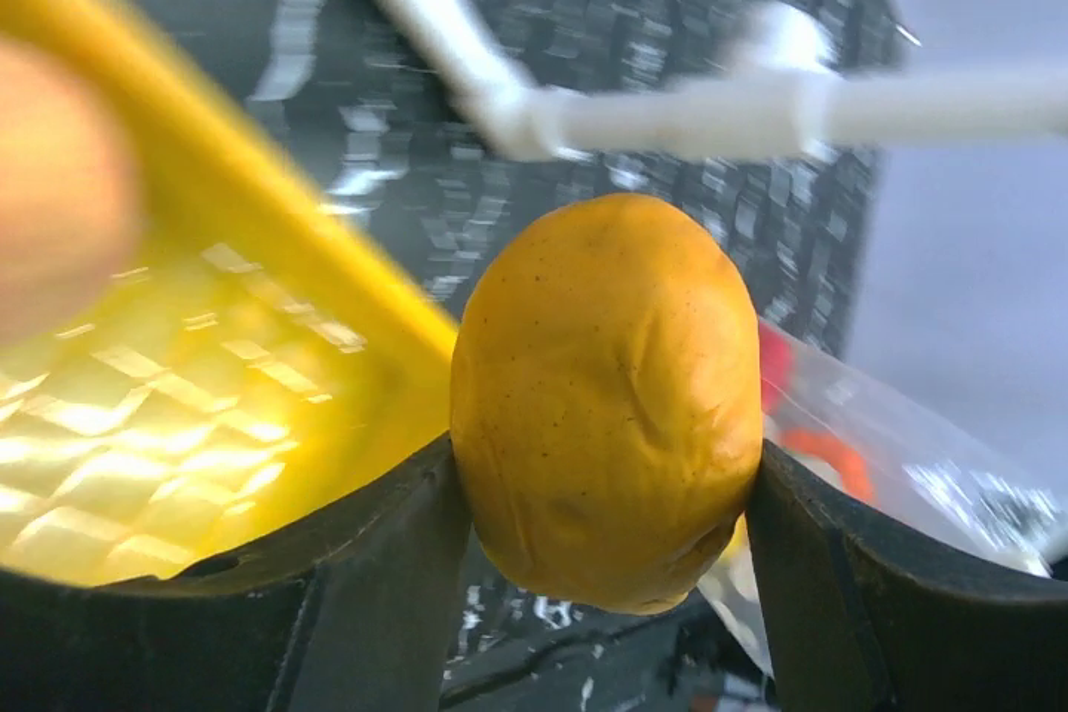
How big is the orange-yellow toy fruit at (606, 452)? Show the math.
Real span ≈ 7.6 cm
Opposite edges: (606, 196), (606, 608)
Span in pixels = 608 - 196 = 412 px
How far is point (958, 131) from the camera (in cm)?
21.1
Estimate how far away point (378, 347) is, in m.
0.287
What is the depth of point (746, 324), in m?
0.113
